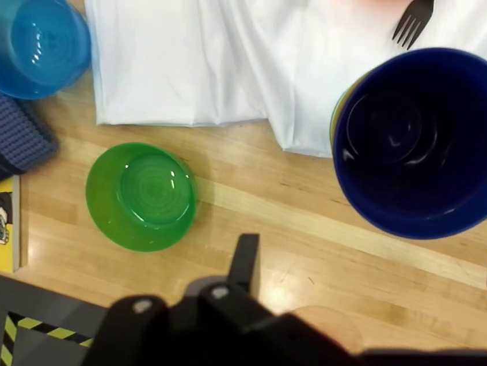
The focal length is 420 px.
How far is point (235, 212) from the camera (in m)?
0.495
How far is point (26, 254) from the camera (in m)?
0.525
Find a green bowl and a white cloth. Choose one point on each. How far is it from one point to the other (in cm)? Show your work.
Green bowl: at (140, 188), depth ≈ 49.1 cm
White cloth: at (206, 62), depth ≈ 43.6 cm
Difference in the image plane ≈ 15.5 cm
Depth difference = 49.1 - 43.6 = 5.5 cm
Straight-line distance = √(difference in the image plane² + depth difference²) = √(15.5² + 5.5²) = 16.4 cm
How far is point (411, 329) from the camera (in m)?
0.524
